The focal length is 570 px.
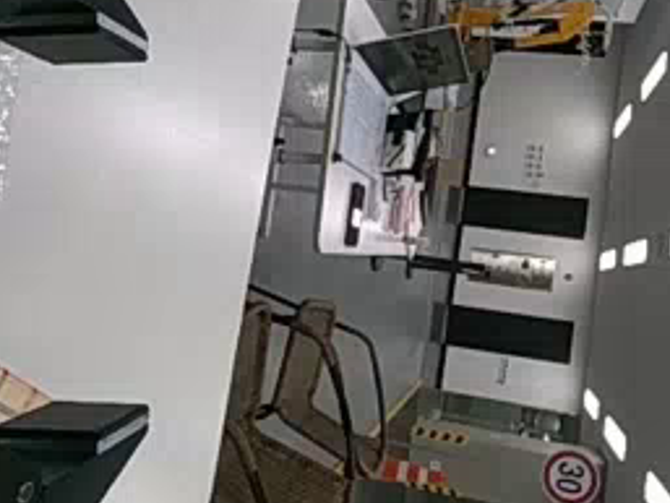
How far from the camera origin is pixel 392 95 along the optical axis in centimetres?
153.1

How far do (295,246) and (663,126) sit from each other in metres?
5.133

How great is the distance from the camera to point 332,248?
1.280 meters

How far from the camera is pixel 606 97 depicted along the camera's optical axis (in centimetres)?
865.1

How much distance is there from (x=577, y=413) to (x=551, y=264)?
2.519 m

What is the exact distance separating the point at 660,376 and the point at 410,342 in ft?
10.428

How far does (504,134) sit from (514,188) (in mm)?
946

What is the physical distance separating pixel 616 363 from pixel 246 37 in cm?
761.0

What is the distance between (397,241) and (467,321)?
818.8cm

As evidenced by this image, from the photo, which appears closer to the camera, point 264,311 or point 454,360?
point 264,311

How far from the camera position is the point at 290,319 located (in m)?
1.772

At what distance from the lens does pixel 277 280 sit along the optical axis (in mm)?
3067

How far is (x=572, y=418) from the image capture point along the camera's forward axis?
29.984 feet

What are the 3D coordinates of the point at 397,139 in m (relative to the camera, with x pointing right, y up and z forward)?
(0.172, 0.306, 1.523)

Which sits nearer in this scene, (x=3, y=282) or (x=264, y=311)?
(x=3, y=282)

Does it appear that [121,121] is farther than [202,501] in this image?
No

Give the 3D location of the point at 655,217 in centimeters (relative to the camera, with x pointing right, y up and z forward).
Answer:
(362.8, 38.1, 600.2)

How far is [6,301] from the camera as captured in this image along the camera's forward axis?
37.1 cm

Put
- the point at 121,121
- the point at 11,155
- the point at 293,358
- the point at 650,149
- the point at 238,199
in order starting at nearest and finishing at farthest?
the point at 11,155 → the point at 121,121 → the point at 238,199 → the point at 293,358 → the point at 650,149

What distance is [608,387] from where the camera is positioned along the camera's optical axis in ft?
23.911

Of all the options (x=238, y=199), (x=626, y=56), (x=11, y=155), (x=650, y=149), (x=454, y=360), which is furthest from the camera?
(x=454, y=360)

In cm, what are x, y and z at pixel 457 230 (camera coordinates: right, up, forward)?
(214.6, 36.8, 970.6)

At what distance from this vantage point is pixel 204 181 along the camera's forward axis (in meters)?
0.558
